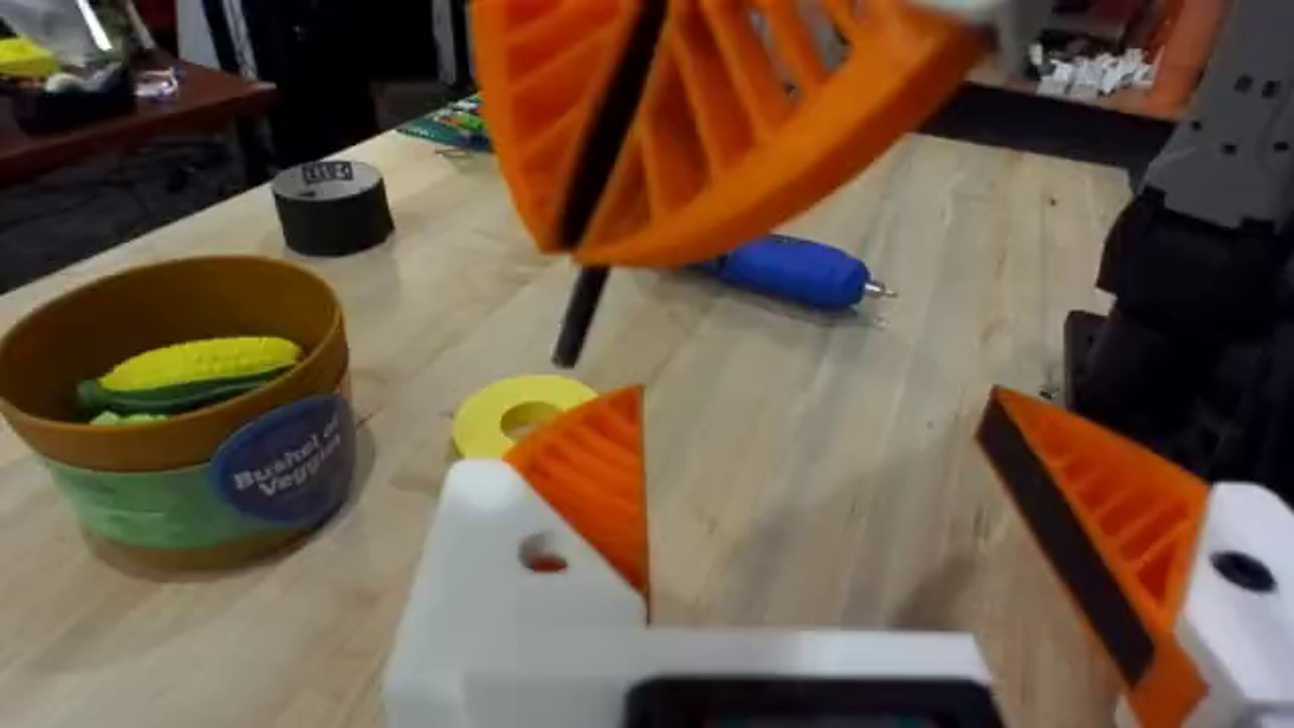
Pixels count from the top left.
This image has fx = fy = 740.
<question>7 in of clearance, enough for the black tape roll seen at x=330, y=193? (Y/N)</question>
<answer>Y.</answer>
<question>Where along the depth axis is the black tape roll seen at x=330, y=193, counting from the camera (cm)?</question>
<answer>I'd say 58.1 cm.</answer>
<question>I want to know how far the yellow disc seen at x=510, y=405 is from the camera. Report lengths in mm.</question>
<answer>I'd say 425 mm.</answer>
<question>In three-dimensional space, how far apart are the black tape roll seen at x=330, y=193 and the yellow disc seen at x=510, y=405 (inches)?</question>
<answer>~11.1 in</answer>
